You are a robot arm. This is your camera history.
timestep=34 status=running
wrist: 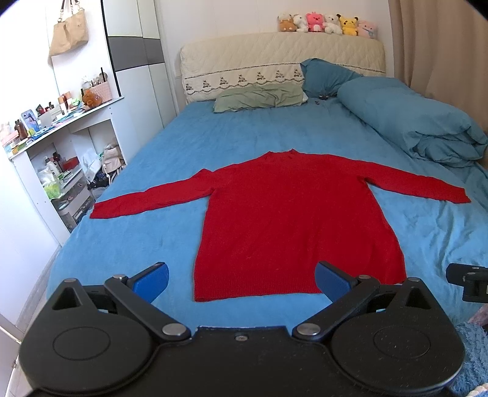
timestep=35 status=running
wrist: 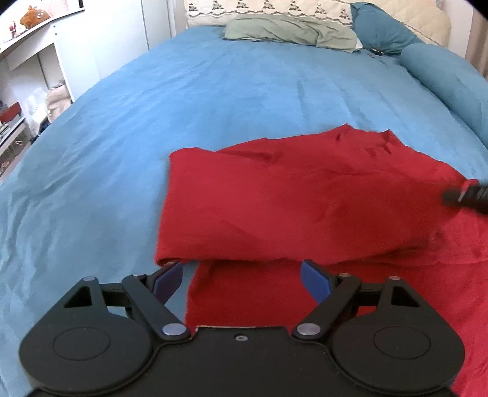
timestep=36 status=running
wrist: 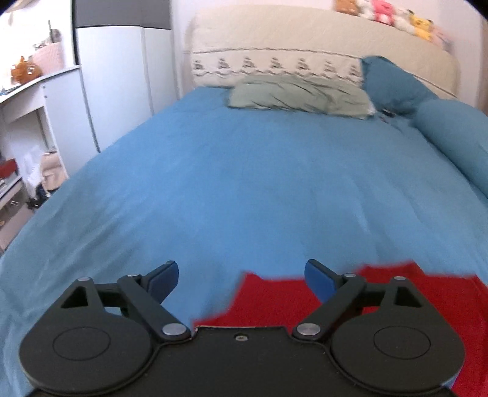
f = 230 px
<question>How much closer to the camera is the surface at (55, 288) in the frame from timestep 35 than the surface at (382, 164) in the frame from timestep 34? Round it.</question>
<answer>0.49 m</answer>
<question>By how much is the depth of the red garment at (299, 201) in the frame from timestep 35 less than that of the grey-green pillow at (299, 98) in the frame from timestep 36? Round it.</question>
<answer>0.60 m</answer>
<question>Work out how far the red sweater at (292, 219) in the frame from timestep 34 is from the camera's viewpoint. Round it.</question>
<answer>0.48 m</answer>
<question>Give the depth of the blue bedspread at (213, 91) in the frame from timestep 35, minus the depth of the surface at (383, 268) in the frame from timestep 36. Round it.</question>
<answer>0.16 m</answer>
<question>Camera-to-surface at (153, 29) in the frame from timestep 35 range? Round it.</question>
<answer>0.93 m</answer>
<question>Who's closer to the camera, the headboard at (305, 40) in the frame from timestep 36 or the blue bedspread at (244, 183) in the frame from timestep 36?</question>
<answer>the blue bedspread</answer>
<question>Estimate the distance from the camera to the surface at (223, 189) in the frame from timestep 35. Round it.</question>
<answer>0.22 m</answer>
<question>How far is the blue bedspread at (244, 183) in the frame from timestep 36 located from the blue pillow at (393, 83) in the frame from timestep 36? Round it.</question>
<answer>1.09 m</answer>
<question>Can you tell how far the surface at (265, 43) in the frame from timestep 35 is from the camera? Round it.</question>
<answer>0.74 m</answer>
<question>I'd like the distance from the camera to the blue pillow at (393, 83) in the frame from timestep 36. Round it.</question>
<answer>0.85 m</answer>
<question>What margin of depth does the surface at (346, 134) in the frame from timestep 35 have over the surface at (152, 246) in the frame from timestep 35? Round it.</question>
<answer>0.10 m</answer>
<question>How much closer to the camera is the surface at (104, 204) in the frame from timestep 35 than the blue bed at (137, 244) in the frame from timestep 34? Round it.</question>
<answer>0.25 m</answer>
